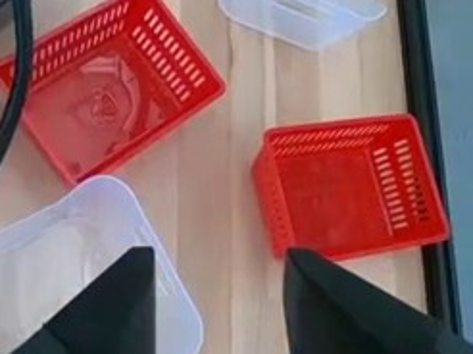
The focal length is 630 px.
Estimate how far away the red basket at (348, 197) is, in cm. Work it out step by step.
Physical size ≈ 16.0 cm
Edges: (259, 201), (432, 173)
Size in pixels = √((432 − 259)² + (201 − 173)²) = 175 px
Depth = focal length × physical size ÷ size in pixels = 630 × 16.0 ÷ 175 = 57.6 cm
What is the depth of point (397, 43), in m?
0.646
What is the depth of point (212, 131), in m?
0.564
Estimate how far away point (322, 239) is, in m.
0.565
